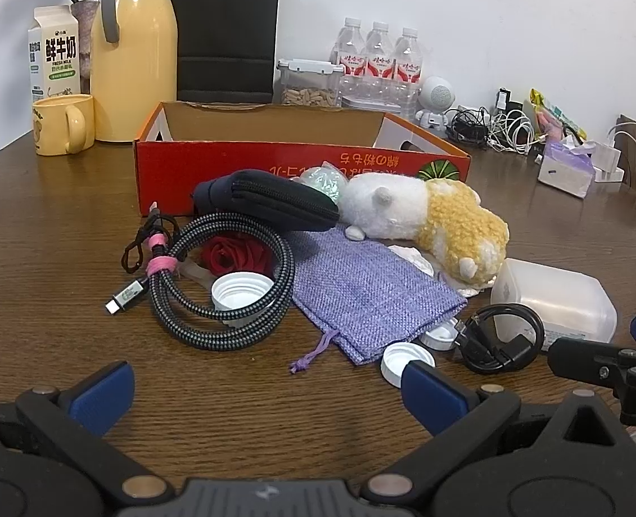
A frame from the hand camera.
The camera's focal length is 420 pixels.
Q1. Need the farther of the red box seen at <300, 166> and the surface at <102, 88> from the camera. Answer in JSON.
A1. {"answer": "surface at <102, 88>"}

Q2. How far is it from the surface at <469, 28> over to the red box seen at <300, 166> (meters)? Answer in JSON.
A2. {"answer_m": 0.735}

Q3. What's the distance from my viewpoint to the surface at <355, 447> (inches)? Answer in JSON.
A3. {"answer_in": 7.1}

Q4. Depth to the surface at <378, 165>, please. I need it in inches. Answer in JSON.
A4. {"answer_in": 15.1}

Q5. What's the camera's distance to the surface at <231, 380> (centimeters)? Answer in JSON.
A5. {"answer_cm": 20.8}

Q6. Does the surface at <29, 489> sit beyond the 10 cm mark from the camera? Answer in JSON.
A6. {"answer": false}

